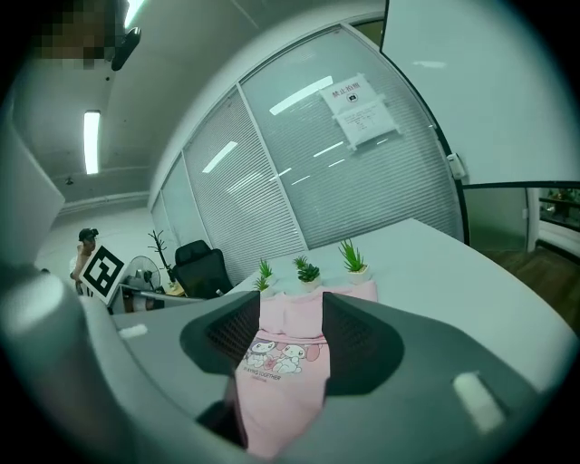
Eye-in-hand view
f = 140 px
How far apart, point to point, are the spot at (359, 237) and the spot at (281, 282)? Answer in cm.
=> About 48.6 cm apart.
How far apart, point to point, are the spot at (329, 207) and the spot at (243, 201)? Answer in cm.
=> About 71.3 cm apart.
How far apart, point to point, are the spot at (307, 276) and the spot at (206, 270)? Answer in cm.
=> About 119.1 cm apart.
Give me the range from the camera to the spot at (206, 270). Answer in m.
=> The spot at (206, 270) sits about 1.168 m away.
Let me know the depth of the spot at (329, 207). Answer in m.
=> Its depth is about 0.867 m.
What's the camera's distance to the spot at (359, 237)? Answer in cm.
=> Somewhere near 72.2 cm.
